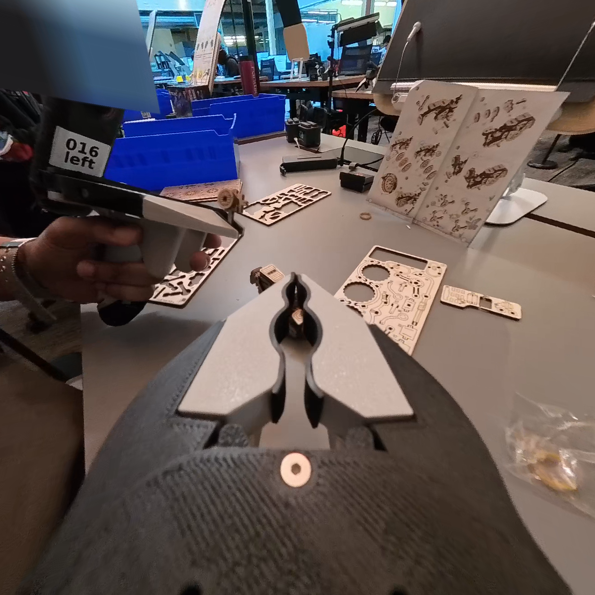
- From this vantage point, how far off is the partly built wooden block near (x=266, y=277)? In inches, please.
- Approximately 9.0 inches.
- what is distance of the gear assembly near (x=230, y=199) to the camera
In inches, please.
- Approximately 6.8 inches.
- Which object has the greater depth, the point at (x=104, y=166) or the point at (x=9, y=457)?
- The point at (x=104, y=166).
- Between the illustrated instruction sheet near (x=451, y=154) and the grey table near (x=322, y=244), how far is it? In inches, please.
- Approximately 8.1 inches.
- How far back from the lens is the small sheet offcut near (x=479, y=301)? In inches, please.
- Approximately 10.0 inches.
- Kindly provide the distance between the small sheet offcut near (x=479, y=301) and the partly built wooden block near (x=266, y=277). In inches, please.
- Approximately 8.5 inches.
